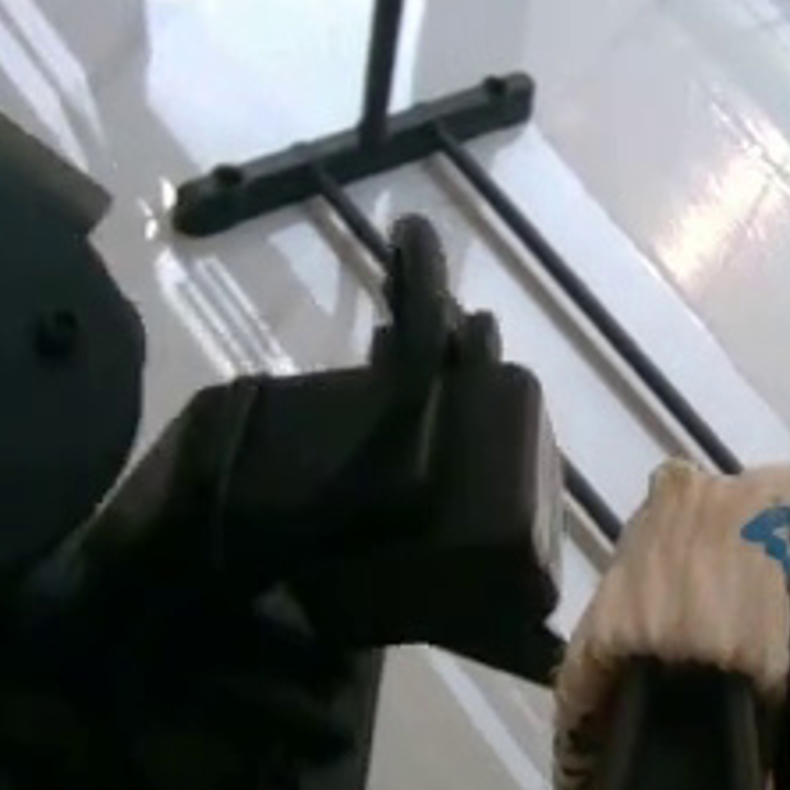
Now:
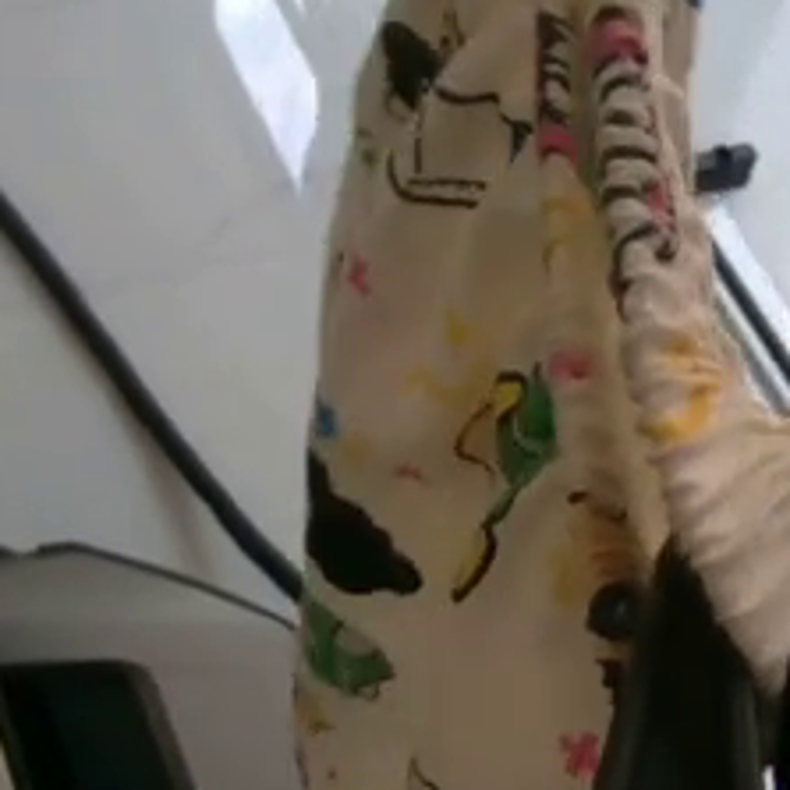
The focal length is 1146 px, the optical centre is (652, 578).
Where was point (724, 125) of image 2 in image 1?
[488, 52]
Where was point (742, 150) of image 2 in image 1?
[516, 80]
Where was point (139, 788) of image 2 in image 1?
out of view
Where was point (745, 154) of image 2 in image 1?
[521, 84]
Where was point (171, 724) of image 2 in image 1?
out of view
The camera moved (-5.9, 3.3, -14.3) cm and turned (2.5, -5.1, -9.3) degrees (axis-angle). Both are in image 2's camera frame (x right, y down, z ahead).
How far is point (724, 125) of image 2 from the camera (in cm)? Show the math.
Same point in image 1: (488, 52)
Lens distortion: small
Corrected for the turn = (488, 52) rotated by (-2.5, 5.1, 9.3) degrees = (673, 103)
Shift in x = 673 - 724 = -51 px
Pixels from centre = 673 - 652 = 21 px
Depth = (focal length × move right - pixels from centre × move ahead) / shift = (1146 × (-5.9) - 21 × (-14.3)) / (-51) = (-6761.4 - (-300.3)) / (-51) = -6461.1 / (-51) = 126.7 cm
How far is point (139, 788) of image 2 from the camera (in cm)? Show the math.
Same point in image 1: out of view, so can't triangulate
Depth by eye ≈ 63.5 cm
